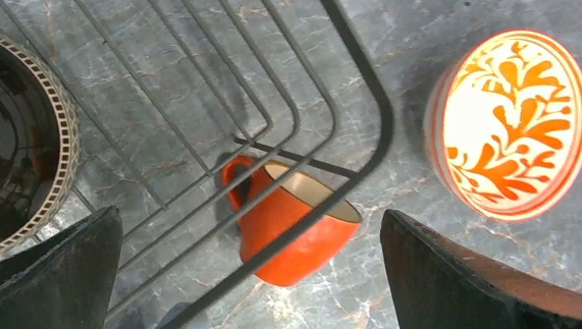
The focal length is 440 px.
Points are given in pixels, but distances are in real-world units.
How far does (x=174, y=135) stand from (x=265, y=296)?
0.120m

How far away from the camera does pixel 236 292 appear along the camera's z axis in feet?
0.917

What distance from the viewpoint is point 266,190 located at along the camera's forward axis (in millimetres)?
221

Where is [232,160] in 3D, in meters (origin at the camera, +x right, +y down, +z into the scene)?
(-0.034, -0.002, 0.257)

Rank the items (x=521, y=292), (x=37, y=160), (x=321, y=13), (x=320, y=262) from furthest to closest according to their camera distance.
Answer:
(x=321, y=13)
(x=320, y=262)
(x=37, y=160)
(x=521, y=292)

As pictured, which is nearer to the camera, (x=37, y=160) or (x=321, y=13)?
(x=37, y=160)

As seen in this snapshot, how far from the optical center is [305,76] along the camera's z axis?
282 millimetres

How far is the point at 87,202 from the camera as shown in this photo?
9.42 inches

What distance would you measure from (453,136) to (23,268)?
0.285 metres

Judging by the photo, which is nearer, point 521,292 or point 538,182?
point 521,292

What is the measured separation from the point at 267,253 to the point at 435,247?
0.233 ft

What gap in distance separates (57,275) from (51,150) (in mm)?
104

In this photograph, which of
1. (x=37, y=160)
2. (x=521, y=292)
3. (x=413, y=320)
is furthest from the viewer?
(x=37, y=160)

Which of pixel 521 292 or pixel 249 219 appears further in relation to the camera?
pixel 249 219

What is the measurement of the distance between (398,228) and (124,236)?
17.1cm

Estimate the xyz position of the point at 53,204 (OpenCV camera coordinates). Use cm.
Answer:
(-10.6, 1.8, 18.9)

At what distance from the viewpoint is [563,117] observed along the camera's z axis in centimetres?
30.1

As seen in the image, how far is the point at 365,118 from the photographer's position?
11.85 inches

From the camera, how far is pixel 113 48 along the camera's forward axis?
0.236 m

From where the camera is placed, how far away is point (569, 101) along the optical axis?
297 millimetres

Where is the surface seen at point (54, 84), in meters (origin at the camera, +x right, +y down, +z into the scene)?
(-0.107, -0.036, 0.191)

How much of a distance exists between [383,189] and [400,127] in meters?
0.045

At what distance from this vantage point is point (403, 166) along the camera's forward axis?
1.036 ft
